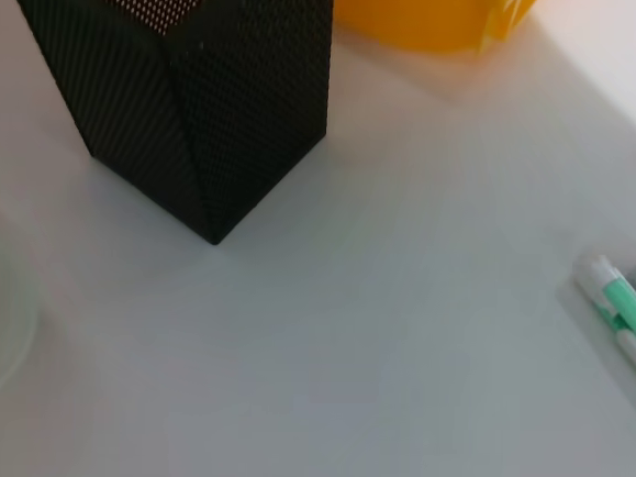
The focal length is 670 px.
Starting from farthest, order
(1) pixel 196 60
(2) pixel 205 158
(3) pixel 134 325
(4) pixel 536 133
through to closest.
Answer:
1. (4) pixel 536 133
2. (3) pixel 134 325
3. (2) pixel 205 158
4. (1) pixel 196 60

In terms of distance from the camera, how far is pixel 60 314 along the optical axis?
0.792 ft

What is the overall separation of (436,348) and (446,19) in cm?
13.0

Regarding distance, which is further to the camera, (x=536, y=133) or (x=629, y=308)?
(x=536, y=133)

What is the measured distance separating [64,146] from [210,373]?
0.388 feet

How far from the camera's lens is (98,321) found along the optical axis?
0.241 m

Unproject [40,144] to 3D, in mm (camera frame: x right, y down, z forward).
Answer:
(-116, -39, 278)

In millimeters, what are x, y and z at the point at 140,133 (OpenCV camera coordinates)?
(-58, -34, 219)

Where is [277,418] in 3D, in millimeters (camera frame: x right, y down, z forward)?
(-14, 61, 225)

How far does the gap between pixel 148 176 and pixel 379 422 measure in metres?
0.121

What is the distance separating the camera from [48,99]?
0.290 meters

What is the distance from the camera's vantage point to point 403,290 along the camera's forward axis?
0.250m

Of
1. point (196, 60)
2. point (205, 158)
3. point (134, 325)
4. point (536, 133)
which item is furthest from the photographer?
point (536, 133)

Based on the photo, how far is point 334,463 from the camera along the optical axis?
218 millimetres

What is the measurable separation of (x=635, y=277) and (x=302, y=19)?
0.151 m

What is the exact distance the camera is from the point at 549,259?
10.15 inches

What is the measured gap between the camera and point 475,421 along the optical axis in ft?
0.744

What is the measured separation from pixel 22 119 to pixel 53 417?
13.2 centimetres

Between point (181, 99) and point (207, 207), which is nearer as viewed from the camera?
point (181, 99)

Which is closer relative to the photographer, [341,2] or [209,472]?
[209,472]

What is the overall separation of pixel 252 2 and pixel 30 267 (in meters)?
0.136

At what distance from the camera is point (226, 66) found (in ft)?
0.620

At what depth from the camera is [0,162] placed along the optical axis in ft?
0.897
